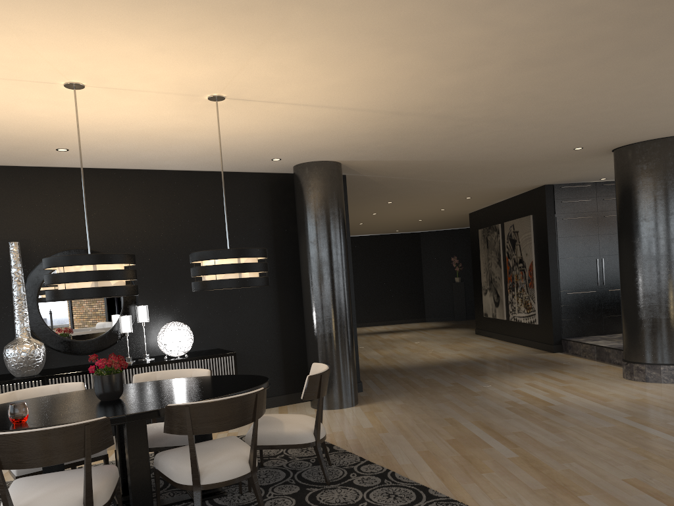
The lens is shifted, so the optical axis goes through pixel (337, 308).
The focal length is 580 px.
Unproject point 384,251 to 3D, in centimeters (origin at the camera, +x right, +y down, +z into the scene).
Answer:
(141, -172, 1745)

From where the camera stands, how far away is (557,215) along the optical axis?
941 cm

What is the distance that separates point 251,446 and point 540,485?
188cm

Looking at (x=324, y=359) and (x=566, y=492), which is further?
(x=324, y=359)

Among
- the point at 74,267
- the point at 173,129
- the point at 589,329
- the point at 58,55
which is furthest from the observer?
the point at 589,329

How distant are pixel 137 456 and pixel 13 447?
0.81m

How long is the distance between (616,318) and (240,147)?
707cm

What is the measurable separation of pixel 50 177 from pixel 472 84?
409 centimetres

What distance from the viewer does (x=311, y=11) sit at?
284cm

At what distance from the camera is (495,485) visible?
383 centimetres

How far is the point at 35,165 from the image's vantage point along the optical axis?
5.61 metres

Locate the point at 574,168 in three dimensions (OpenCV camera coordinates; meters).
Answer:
(3.27, -1.93, 8.01)

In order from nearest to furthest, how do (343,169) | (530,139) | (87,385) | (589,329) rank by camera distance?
(87,385) < (530,139) < (343,169) < (589,329)

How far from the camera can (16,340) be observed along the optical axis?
5191 millimetres

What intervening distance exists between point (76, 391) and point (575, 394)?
16.3 ft

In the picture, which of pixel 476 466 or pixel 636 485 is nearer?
pixel 636 485

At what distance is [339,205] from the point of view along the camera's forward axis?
21.1 ft

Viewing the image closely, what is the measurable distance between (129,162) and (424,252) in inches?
500

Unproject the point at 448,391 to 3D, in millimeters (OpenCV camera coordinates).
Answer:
(1342, 997, 6991)

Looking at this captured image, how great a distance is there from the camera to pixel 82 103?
3940 mm

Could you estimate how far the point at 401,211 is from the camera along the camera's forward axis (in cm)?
1170

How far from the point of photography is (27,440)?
2794 mm

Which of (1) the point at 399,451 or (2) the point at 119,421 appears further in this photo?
(1) the point at 399,451
